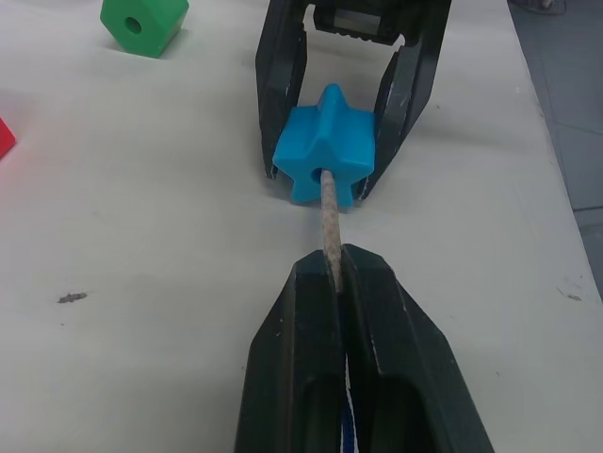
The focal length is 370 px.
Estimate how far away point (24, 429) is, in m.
0.093
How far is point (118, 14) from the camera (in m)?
0.169
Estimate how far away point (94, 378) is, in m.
0.100
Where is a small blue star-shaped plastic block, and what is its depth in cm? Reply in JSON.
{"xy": [325, 145], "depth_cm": 11.5}
